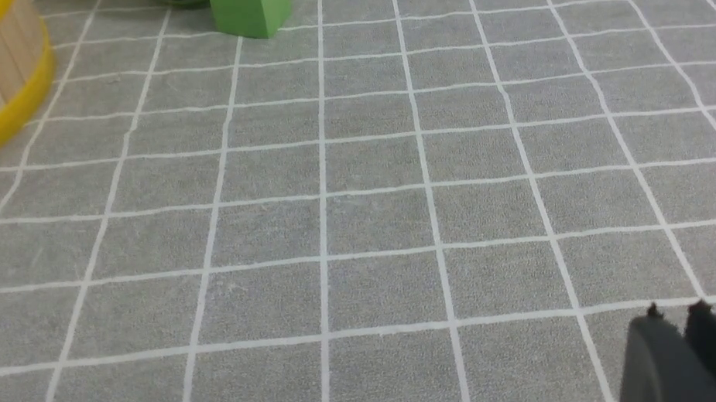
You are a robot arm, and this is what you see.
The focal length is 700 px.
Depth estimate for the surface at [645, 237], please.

11.4 inches.

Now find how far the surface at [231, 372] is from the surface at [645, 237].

7.0 inches.

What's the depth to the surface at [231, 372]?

10.2 inches.

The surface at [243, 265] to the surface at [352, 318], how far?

2.2 inches.

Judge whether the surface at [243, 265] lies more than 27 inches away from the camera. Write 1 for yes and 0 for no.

0

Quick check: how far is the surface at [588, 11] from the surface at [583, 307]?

9.2 inches.

